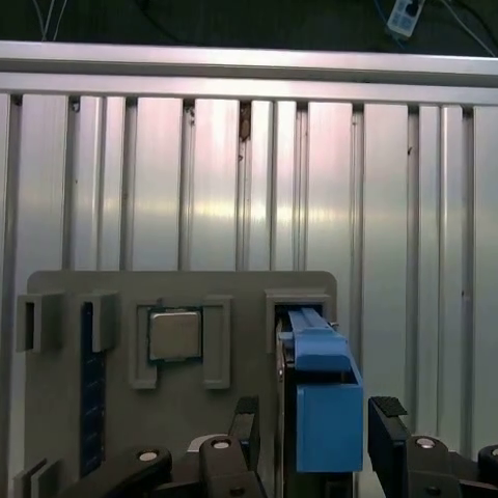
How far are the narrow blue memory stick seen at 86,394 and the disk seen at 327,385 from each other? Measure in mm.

distance from the narrow blue memory stick seen at 86,394 to the disk seen at 327,385 is roughly 188 mm

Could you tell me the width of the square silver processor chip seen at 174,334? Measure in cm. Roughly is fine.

The breadth of the square silver processor chip seen at 174,334 is about 3 cm.

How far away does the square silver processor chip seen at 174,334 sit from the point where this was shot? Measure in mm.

The square silver processor chip seen at 174,334 has a depth from the camera of 265 mm.

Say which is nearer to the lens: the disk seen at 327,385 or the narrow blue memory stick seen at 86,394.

Weighing the disk seen at 327,385 against the narrow blue memory stick seen at 86,394 for camera distance, the nearer is the disk.

